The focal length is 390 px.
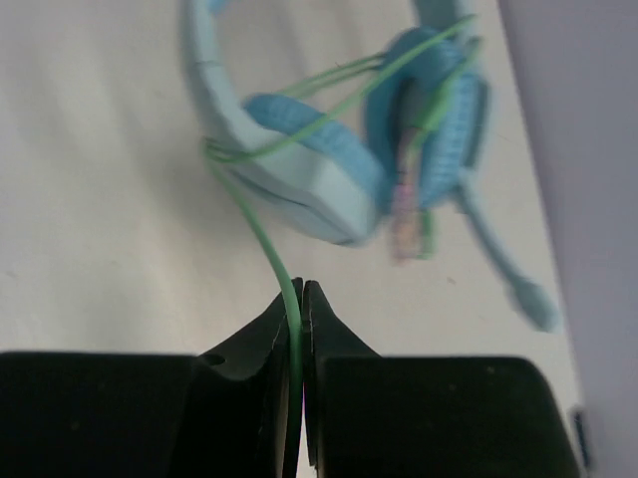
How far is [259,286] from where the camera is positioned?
36.2cm

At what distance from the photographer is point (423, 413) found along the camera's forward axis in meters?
0.030

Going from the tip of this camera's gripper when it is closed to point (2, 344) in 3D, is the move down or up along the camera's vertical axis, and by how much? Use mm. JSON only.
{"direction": "down", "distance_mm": 52}

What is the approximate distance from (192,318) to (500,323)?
0.416m

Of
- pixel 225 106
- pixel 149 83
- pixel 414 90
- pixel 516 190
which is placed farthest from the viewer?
pixel 516 190

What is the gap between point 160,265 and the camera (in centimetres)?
32.0

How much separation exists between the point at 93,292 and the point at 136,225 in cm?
6.0

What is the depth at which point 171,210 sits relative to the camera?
32.5 centimetres

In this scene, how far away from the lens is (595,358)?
0.578 meters

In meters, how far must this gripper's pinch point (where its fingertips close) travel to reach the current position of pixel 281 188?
0.079

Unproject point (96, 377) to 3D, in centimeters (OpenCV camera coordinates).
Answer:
(-1.8, 1.1, 3.2)

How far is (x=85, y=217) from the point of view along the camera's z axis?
0.294 meters

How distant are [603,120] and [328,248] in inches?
15.49

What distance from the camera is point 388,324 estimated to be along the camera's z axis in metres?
0.437

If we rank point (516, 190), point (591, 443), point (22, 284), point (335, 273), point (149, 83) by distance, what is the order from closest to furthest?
1. point (22, 284)
2. point (149, 83)
3. point (335, 273)
4. point (516, 190)
5. point (591, 443)

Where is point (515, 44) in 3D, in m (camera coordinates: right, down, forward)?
(0.278, -0.284, 0.546)

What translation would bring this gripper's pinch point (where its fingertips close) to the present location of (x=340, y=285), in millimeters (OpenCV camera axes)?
(28, 25, 257)

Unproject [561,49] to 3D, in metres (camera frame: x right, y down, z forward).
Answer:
(0.315, -0.255, 0.502)

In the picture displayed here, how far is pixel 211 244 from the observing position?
0.341 metres

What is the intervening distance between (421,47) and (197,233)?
224 mm

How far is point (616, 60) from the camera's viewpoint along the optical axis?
1.506 feet

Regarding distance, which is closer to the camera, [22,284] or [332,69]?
[22,284]

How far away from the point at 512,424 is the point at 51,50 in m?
0.369

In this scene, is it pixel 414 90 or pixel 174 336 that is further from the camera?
pixel 174 336

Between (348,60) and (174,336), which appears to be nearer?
(174,336)

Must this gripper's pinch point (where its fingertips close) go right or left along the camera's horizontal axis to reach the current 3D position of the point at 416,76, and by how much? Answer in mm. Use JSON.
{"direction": "right", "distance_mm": 63}

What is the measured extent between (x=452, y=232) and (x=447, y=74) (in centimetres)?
30.9
